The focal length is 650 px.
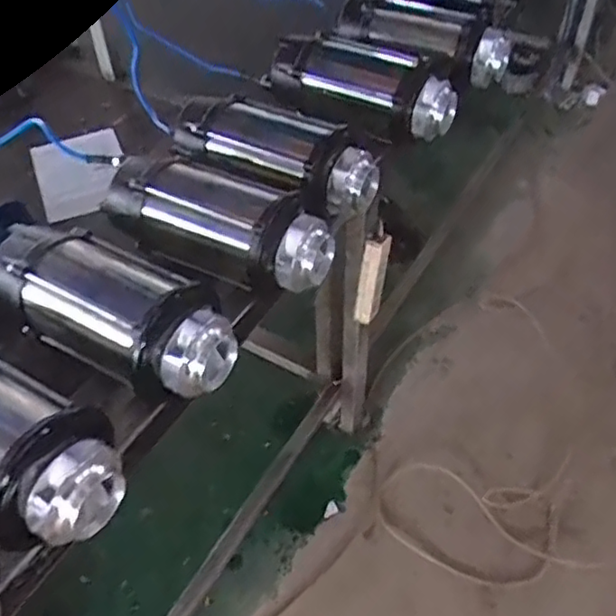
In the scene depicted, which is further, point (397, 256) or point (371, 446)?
point (397, 256)

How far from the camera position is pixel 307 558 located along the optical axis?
1448mm

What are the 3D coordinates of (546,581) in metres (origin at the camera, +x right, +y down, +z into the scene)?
(0.510, 0.583, 1.380)

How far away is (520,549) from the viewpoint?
1446mm

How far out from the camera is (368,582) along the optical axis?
1402 millimetres

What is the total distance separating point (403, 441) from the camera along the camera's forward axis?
1640 mm

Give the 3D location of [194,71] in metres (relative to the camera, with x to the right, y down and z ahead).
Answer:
(-0.213, -0.443, 1.214)

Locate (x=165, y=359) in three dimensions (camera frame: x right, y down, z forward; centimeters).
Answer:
(-15.1, 5.5, 68.7)

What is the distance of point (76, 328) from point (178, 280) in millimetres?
128

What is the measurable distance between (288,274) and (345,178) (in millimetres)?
184

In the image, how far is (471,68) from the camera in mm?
1175

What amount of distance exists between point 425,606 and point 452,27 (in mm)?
1149

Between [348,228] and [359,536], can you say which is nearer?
[348,228]

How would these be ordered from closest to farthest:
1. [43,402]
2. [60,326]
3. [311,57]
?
[43,402]
[60,326]
[311,57]

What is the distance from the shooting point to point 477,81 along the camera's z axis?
3.870 feet

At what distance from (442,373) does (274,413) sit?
45.6 cm

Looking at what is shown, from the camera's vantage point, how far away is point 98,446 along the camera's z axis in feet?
2.022

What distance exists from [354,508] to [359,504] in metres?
0.017

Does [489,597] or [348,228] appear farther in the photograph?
[489,597]

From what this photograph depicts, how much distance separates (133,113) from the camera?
128.6cm

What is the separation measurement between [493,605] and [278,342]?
2.482ft

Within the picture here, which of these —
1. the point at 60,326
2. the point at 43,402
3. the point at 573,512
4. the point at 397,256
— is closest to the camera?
the point at 43,402

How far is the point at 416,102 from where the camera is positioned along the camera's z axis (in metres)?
1.032
